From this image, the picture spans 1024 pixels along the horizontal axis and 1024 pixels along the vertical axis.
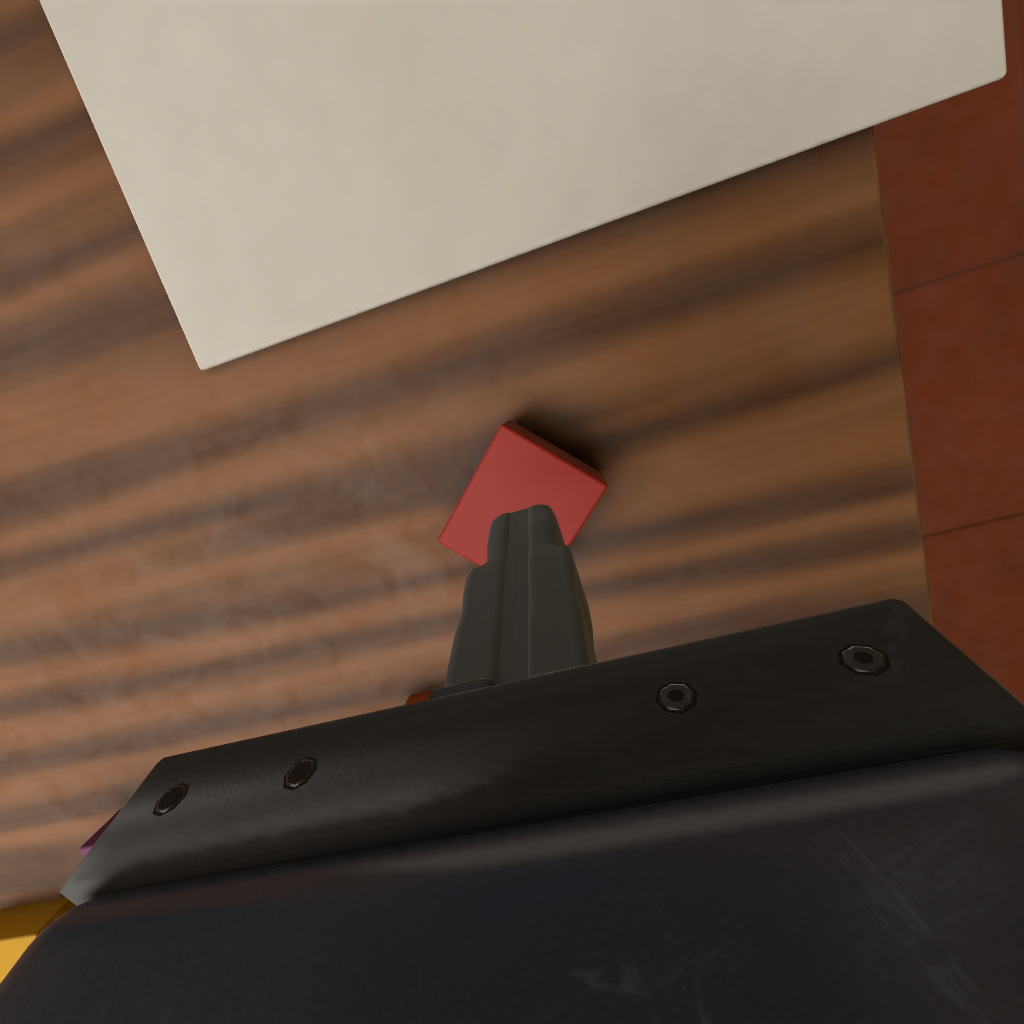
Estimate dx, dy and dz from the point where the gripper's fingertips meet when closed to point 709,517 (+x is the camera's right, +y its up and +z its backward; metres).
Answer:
(0.103, 0.005, -0.109)

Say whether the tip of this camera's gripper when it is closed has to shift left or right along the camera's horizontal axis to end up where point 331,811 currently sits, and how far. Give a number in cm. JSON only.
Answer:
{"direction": "left", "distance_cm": 2.7}

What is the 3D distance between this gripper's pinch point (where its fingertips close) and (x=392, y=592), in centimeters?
16.4

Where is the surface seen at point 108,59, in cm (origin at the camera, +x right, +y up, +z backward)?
(-19.4, 21.7, -23.2)

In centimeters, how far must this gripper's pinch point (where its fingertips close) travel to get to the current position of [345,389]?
16.5

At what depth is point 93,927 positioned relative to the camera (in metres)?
0.054

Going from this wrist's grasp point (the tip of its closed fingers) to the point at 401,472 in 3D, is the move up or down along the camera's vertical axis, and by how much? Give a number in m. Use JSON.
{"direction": "up", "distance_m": 0.030}

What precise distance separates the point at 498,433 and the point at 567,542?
0.210ft

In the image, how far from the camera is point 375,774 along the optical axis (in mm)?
61

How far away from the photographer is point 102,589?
1.028 ft

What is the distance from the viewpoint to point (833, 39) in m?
0.205

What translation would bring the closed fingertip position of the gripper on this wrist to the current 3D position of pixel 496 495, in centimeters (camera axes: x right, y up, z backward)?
(-1.3, 1.6, -8.4)

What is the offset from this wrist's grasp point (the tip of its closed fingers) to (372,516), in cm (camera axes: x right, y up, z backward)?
(-8.7, 0.5, -12.7)

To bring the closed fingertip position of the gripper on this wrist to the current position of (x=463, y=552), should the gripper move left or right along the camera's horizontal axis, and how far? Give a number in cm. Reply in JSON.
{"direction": "left", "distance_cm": 3.0}

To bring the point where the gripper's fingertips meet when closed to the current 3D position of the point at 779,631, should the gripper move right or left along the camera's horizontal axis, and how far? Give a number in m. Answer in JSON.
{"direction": "right", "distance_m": 0.028}

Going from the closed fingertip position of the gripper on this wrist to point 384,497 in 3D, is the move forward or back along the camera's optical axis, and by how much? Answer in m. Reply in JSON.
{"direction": "forward", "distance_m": 0.124}

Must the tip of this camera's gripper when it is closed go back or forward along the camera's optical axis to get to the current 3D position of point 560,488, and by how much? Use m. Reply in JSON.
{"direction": "forward", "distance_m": 0.080}

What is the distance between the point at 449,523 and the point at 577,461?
0.241ft

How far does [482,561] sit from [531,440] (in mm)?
67

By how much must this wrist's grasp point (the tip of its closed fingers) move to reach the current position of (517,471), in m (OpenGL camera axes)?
(-0.003, 0.027, -0.080)
